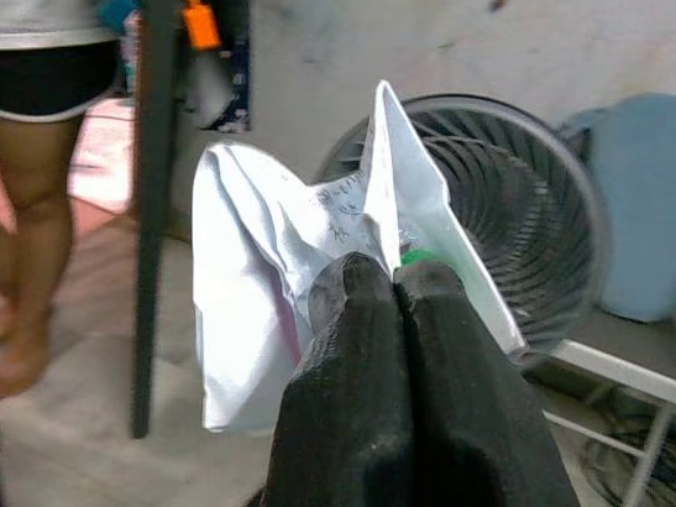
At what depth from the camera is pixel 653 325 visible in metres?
0.966

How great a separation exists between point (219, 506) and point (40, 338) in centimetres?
49.2

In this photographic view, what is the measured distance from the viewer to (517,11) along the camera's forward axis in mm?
1042

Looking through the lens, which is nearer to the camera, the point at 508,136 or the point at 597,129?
the point at 508,136

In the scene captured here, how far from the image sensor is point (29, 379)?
973 millimetres

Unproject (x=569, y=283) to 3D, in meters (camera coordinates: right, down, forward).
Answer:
(0.194, 0.026, 0.417)

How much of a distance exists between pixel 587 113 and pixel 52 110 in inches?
39.75

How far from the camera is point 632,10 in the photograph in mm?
975

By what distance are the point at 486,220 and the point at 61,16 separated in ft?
2.105

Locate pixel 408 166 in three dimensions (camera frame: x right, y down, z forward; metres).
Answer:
(0.018, -0.023, 0.131)

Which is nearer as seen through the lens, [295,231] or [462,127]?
[295,231]

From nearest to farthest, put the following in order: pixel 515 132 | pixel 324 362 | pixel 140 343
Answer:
1. pixel 324 362
2. pixel 515 132
3. pixel 140 343

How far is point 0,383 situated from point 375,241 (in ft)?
3.537

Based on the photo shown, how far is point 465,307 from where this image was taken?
0.075m

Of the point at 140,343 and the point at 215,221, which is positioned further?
the point at 140,343

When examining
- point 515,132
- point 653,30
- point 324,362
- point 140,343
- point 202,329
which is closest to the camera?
point 324,362

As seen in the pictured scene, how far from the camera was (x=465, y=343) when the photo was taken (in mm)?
67

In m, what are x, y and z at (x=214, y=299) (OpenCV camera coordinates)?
(-0.028, 0.011, 0.116)

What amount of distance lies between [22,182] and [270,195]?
88.3 centimetres

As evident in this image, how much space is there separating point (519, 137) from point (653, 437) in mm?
886

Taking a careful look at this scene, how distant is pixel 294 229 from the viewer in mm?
121

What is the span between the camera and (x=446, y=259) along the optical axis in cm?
12.8

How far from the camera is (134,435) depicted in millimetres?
934
